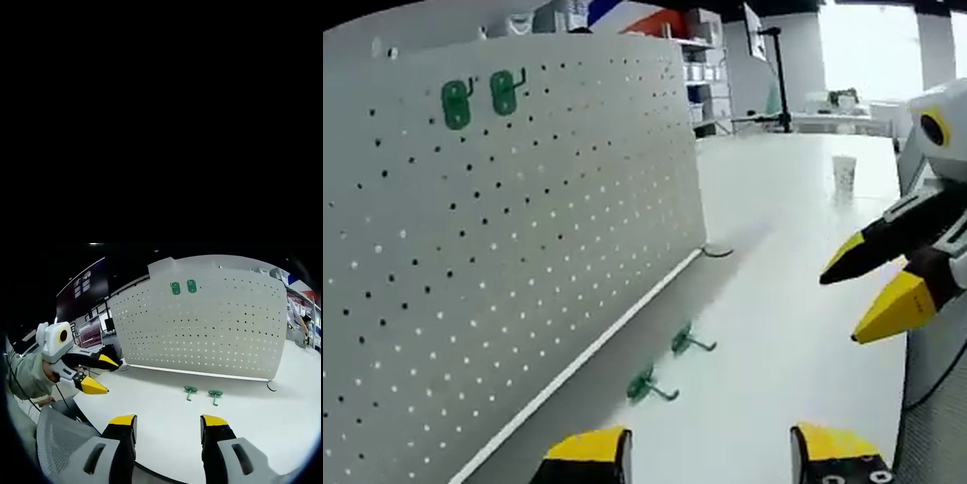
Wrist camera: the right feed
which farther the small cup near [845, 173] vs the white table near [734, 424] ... The small cup
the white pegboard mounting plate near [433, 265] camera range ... 9.7 inches
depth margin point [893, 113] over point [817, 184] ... 105.7 inches
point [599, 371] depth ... 14.5 inches
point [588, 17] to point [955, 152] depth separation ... 122.8 inches
